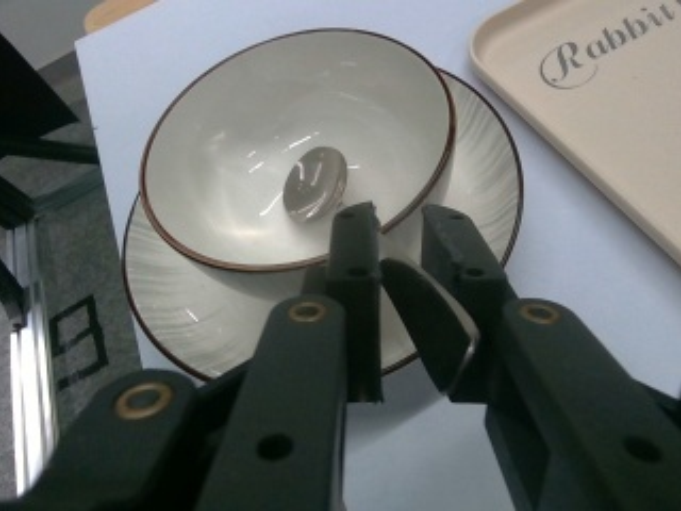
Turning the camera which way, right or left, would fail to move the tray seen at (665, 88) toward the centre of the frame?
left

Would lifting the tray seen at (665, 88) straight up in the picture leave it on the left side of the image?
no

